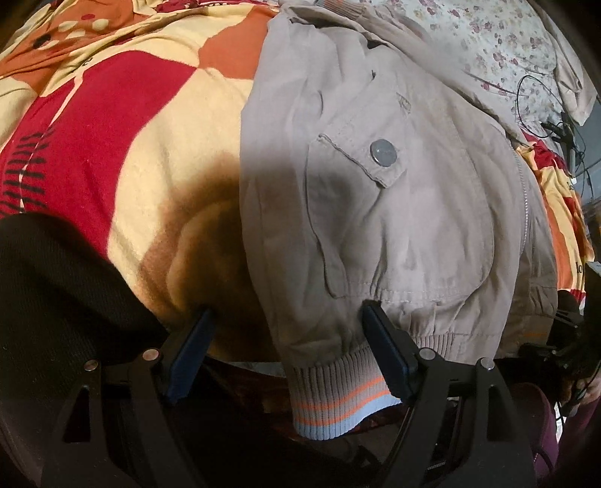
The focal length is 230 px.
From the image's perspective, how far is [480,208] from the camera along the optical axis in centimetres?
11.7

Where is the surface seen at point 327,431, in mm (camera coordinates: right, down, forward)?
(19, 90, 84)

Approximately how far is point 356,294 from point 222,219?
0.235 ft

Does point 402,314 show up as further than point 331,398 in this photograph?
Yes

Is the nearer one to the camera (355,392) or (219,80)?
(355,392)

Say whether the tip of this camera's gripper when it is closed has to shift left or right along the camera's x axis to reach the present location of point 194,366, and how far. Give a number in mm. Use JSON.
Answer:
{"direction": "left", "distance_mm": 37}

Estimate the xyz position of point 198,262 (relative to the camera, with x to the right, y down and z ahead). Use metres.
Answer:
(-0.041, 0.008, 0.100)

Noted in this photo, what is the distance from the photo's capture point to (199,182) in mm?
106

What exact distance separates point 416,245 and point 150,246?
0.137 metres

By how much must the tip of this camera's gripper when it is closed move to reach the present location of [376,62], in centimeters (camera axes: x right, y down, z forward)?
(7.9, -19.9, 1.8)

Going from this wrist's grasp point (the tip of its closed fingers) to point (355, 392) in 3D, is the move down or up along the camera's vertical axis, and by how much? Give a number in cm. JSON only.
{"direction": "down", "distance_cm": 3.5}

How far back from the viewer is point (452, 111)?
0.135m

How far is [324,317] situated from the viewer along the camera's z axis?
94mm

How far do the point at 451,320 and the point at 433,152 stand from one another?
114mm

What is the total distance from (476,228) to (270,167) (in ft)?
0.445

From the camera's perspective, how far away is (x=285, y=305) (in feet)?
0.300

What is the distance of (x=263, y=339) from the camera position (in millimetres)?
111

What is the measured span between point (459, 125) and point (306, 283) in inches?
6.97

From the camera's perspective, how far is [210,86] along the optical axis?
0.118 meters

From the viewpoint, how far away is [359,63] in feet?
0.410

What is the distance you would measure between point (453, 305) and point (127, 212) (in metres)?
0.191

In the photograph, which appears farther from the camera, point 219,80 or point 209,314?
point 219,80

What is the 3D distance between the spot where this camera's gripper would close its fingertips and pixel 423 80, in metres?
0.231

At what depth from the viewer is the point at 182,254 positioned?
99 millimetres

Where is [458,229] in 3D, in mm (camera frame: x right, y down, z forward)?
(107, -10, 117)
